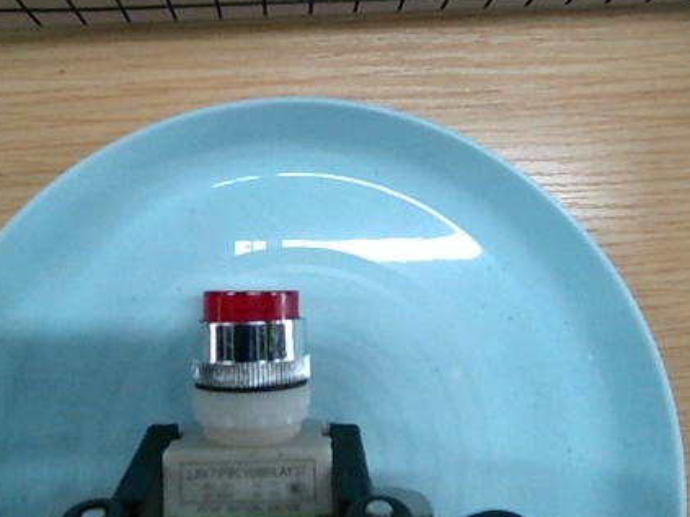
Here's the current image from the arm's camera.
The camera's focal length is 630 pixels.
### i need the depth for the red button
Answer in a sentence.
The depth of the red button is 14.3 centimeters.

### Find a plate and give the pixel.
(501, 315)

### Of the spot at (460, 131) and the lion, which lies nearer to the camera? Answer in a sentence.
I don't see any lion in this image.

